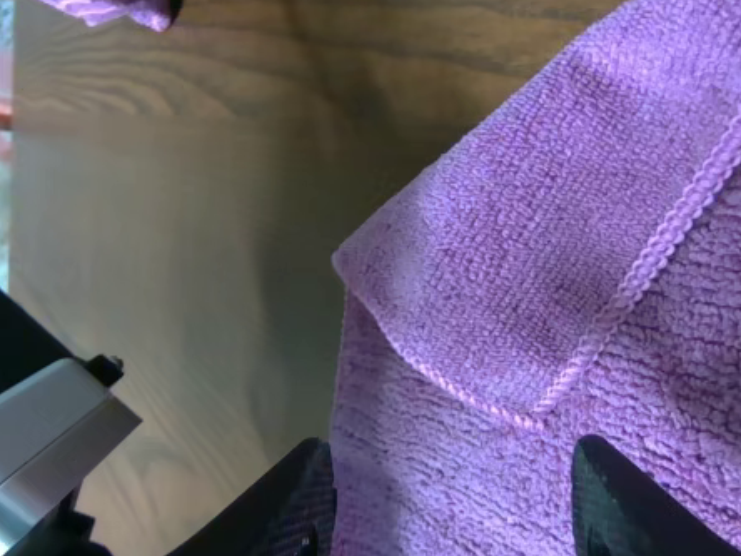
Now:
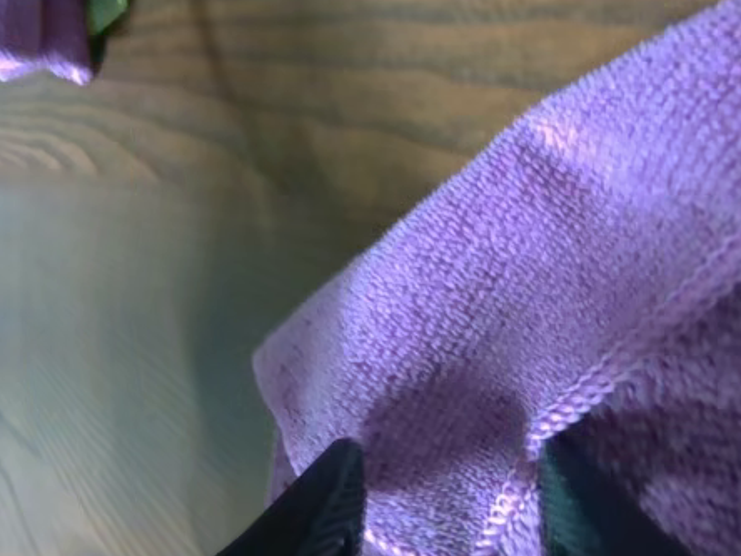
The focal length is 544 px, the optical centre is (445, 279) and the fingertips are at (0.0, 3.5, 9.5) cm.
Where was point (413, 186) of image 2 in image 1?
[468, 104]
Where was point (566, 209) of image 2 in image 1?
[610, 112]
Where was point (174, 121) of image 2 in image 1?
[248, 61]
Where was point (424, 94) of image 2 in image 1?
[479, 26]
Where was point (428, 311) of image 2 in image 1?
[499, 204]
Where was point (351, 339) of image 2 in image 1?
[437, 232]
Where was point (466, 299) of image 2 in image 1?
[530, 195]
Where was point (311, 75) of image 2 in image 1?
[378, 15]
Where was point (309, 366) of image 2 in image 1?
[394, 260]
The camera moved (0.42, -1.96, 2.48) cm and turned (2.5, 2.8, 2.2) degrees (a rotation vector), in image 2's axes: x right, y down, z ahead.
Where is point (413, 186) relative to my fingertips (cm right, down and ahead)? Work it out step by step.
Same point in image 1: (468, 104)
Lens distortion: small
Without the rotation = (468, 104) rotated by (-2.5, -2.8, -2.2) degrees = (435, 130)
Parallax in y = 130 - 186 = -56 px
Pixels from centre = 130 - 279 = -149 px
Depth = (focal length * move down - pixels from centre * move ahead) / parallax = (544 * (-1.96) - (-149) * 2.48) / (-56) = (-1066.24 - (-369.52)) / (-56) = -696.72 / (-56) = 12.4 cm
Right of the camera = (x - centre x) * depth / focal length = (413 - 445) * 12.4 / 544 = -0.7 cm
Down from the camera = (y - centre y) * depth / focal length = (186 - 279) * 12.4 / 544 = -2.1 cm
From the fingertips = (right, down, depth) - fingertips = (-0.7, -2.1, 12.4) - (0.0, 3.5, 9.5) = (-0.7, -5.6, 2.9) cm
Between the fingers? no
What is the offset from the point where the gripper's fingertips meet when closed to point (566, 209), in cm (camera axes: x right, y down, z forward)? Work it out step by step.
Same point in image 1: (610, 112)
Lens distortion: small
Without the rotation = (610, 112) rotated by (-2.5, -2.8, -2.2) degrees = (574, 134)
Parallax in y = 134 - 209 = -75 px
Pixels from centre = 134 - 279 = -145 px
Depth = (focal length * move down - pixels from centre * move ahead) / parallax = (544 * (-1.96) - (-145) * 2.48) / (-75) = (-1066.24 - (-359.6)) / (-75) = -706.64 / (-75) = 9.4 cm
Right of the camera = (x - centre x) * depth / focal length = (566 - 445) * 9.4 / 544 = 2.1 cm
Down from the camera = (y - centre y) * depth / focal length = (209 - 279) * 9.4 / 544 = -1.2 cm
From the fingertips = (right, down, depth) - fingertips = (2.1, -1.2, 9.4) - (0.0, 3.5, 9.5) = (2.1, -4.7, -0.1) cm
Between the fingers? no
